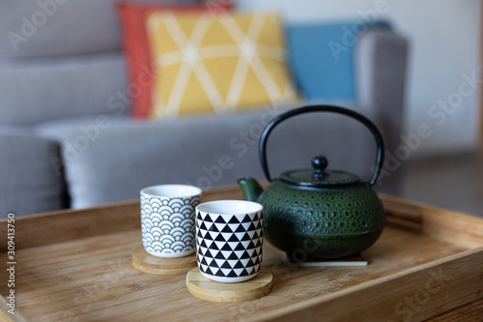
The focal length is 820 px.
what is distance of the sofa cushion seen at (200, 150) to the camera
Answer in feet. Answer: 5.8 ft
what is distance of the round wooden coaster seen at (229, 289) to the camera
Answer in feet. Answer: 3.3 ft
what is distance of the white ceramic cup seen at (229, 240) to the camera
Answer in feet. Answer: 3.3 ft
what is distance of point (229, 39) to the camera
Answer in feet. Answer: 6.9 ft
